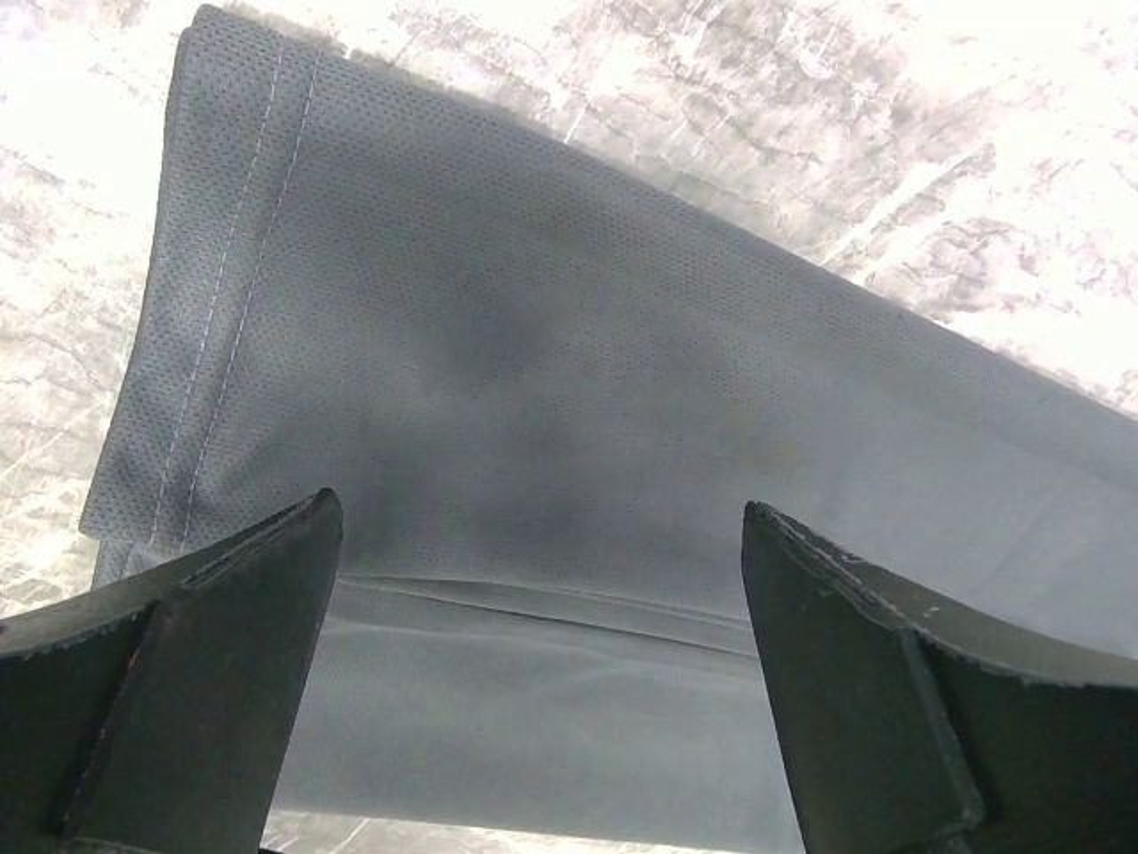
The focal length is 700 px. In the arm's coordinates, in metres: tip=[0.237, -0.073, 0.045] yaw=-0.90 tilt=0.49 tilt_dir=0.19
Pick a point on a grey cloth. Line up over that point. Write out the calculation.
Grey cloth: pixel (543, 372)
Spot straight below the gripper: (511, 439)
Gap right in the picture ≈ 0.009 m
Gap up in the picture ≈ 0.019 m
Picture right, in the arm's axes = (cos(yaw), sin(yaw)) = (cos(-0.90), sin(-0.90)) = (0.622, -0.783)
Picture up, in the arm's axes = (-sin(yaw), cos(yaw)) = (0.783, 0.622)
Move = gap right · picture right + gap up · picture up = 0.009 · (0.622, -0.783) + 0.019 · (0.783, 0.622) = (0.020, 0.005) m
Target = tip + move = (0.237, -0.073) + (0.020, 0.005) = (0.257, -0.068) m
Distance to move = √(0.020² + 0.005²) = 0.021 m
Lined up to begin with (within 0.02 m)? 0.021 ≥ 0.02, so no
